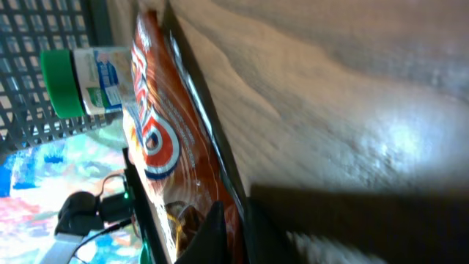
* **gripper tip distance to the snack packet:** 3.8 cm.
* **the bottle relative to gripper:** Left 13.3 cm / up 3.0 cm / forward 14.3 cm.
